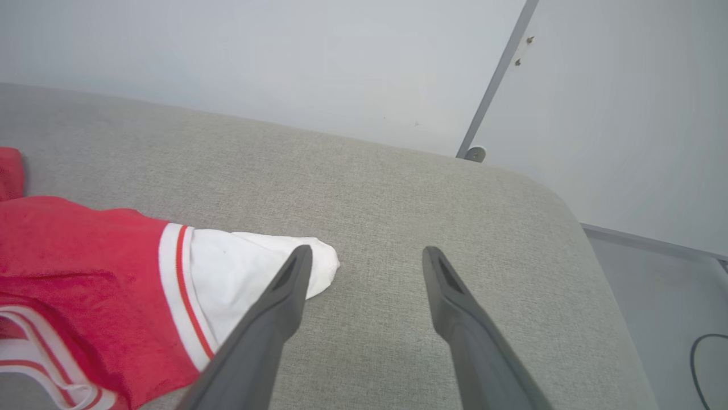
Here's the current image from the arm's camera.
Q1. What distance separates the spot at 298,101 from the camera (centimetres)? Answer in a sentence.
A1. Looking through the camera, the spot at 298,101 is about 53.8 centimetres away.

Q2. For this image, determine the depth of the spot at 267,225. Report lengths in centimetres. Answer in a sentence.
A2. The distance from the camera to the spot at 267,225 is 27.0 centimetres.

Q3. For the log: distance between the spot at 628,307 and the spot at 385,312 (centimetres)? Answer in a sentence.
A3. The vector from the spot at 628,307 to the spot at 385,312 has a length of 83.2 centimetres.

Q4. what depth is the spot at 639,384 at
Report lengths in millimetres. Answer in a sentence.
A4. Relative to the camera, the spot at 639,384 sits at a depth of 236 millimetres.

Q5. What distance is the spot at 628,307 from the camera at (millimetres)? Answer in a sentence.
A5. The distance from the camera to the spot at 628,307 is 701 millimetres.

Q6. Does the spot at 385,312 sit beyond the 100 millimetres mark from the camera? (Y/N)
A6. Y.

